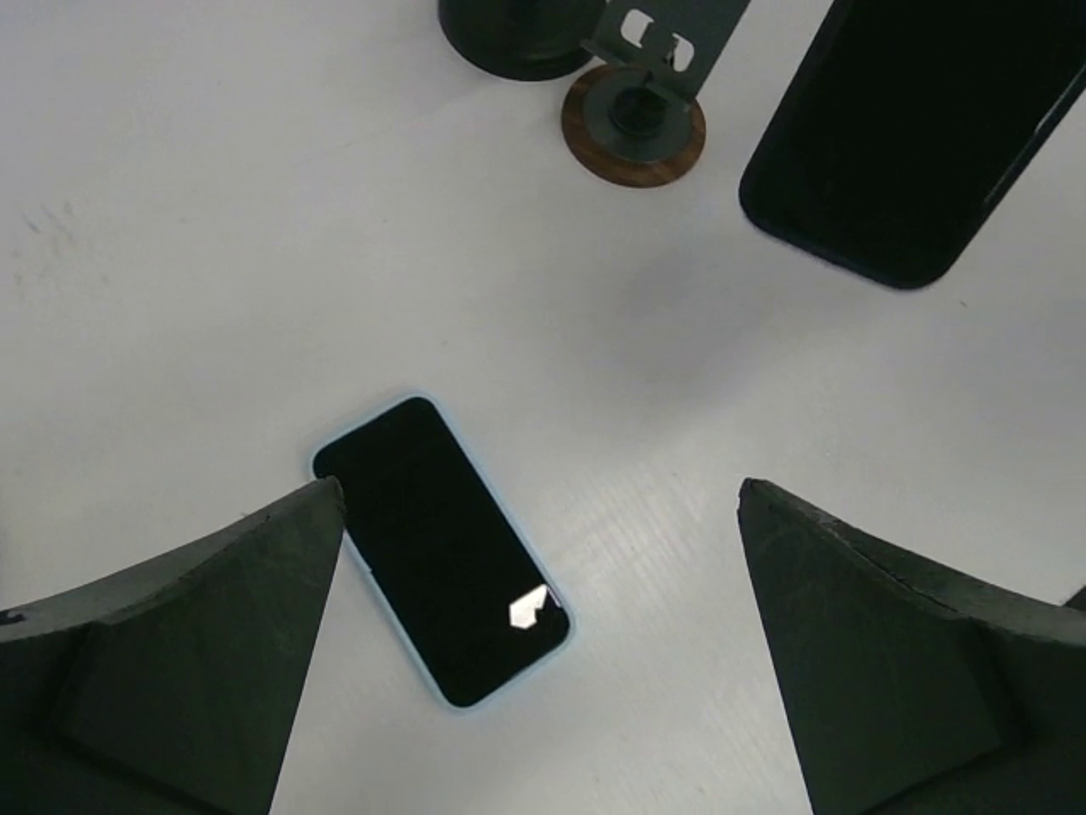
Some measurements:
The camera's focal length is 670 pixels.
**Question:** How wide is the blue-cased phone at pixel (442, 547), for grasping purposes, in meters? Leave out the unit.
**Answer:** 0.069

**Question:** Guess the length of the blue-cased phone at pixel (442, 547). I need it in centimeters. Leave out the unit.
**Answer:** 14.4

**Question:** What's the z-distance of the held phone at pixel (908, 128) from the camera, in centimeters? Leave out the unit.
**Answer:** 19.3

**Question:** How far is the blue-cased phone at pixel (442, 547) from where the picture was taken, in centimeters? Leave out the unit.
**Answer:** 32.7

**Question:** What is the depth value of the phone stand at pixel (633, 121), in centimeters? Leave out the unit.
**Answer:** 40.9

